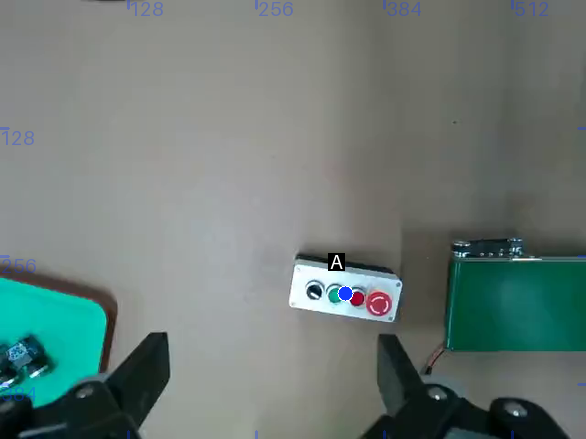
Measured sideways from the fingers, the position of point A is 8.1 cm right.
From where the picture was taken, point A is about 55.2 cm away.
